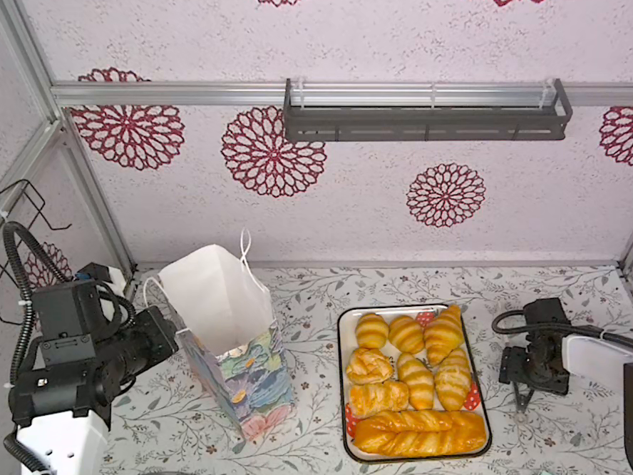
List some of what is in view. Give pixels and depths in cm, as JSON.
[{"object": "long braided bread loaf", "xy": [390, 433], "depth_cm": 92.6}, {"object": "knotted bread", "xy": [364, 365], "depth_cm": 101.3}, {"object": "flaky pastry bread", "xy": [368, 397], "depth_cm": 96.8}]
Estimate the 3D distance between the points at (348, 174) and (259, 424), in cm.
53.7
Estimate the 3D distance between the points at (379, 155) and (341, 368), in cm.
43.6
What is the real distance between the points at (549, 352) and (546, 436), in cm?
26.1
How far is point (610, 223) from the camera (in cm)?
120.9
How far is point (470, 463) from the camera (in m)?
0.94
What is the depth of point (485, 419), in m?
0.97
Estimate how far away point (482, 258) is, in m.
1.28
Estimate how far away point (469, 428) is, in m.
0.93
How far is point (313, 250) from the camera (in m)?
1.26
